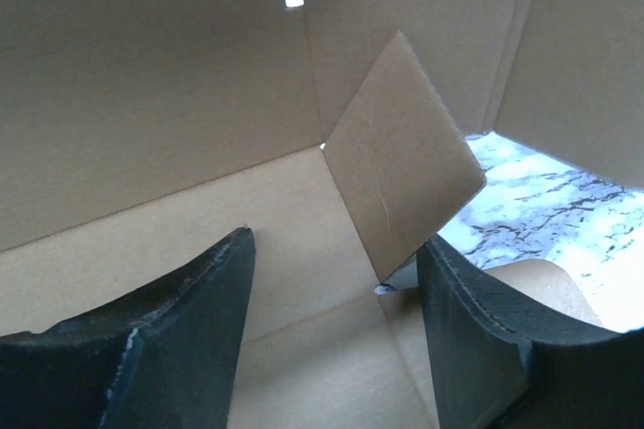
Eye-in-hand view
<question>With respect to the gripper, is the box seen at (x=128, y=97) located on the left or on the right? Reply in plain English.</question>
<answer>To grasp the box, the jaws have to slide left.</answer>
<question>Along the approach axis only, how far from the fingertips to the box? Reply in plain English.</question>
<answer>For the fingertips to be even with the box, the arm must advance 1.3 centimeters.</answer>
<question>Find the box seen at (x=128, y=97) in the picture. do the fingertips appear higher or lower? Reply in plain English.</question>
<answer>The fingertips are lower in the picture.</answer>
